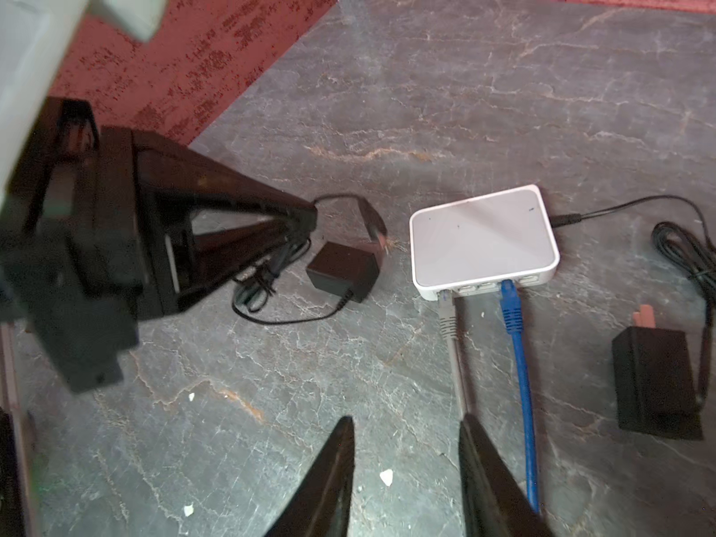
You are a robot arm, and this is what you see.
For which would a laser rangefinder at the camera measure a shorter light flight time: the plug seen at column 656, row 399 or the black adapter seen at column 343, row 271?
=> the plug
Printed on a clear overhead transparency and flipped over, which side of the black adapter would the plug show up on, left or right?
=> left
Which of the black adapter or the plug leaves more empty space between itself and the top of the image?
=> the plug
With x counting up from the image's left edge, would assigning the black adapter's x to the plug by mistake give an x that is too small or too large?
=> too small
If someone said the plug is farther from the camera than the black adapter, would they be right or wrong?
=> wrong
